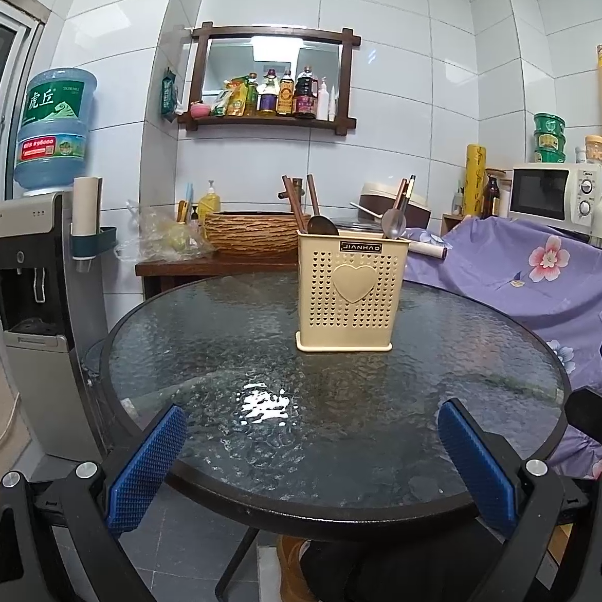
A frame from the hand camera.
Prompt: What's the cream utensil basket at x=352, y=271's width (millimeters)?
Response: 132 millimeters

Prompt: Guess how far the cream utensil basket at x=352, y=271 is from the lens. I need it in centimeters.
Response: 38.8 centimeters

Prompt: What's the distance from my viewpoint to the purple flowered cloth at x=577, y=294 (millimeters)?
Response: 628 millimeters

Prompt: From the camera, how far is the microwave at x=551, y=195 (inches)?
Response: 32.6 inches

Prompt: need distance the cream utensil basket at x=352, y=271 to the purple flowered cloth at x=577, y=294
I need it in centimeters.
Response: 70.7 centimeters

